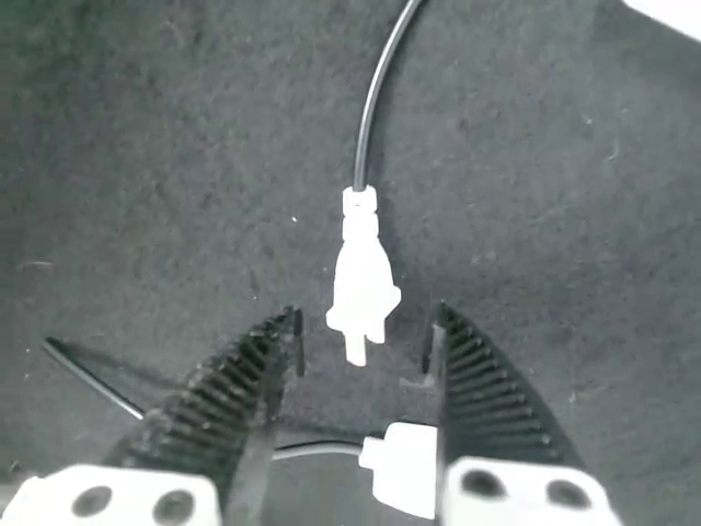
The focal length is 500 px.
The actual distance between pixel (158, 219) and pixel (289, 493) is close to 13 centimetres.
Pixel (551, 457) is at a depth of 8 centimetres.
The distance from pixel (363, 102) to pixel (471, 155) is 3 centimetres.
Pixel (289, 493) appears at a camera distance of 21 centimetres.
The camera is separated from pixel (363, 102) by 13 centimetres.
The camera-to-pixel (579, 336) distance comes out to 16 centimetres.
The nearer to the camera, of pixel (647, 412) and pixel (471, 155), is pixel (471, 155).
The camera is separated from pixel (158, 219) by 15 centimetres.
